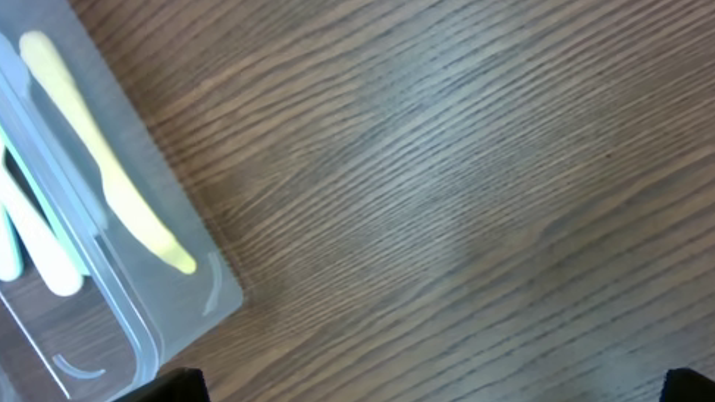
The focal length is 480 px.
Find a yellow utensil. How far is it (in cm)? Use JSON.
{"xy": [40, 55], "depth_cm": 29.0}
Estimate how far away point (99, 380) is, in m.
0.322
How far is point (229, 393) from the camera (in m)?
0.307
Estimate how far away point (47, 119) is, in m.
0.297
